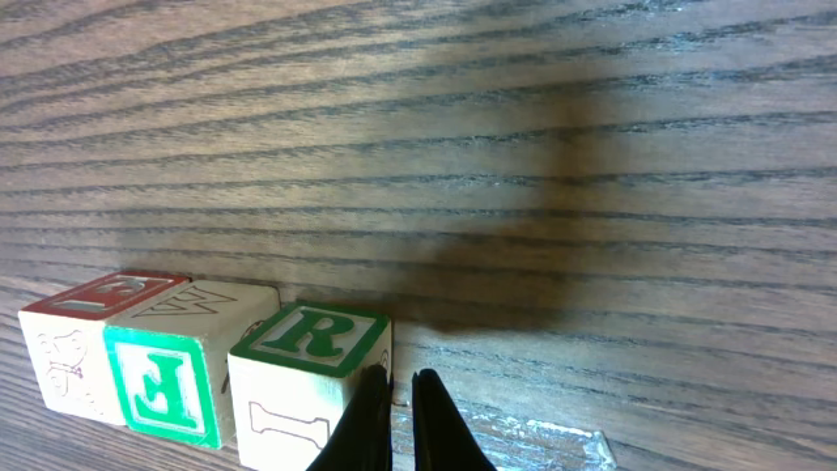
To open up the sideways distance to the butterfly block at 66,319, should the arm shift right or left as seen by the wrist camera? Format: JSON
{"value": "right"}
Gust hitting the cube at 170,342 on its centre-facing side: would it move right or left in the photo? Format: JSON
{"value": "left"}
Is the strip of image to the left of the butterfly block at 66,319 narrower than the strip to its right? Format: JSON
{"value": "yes"}
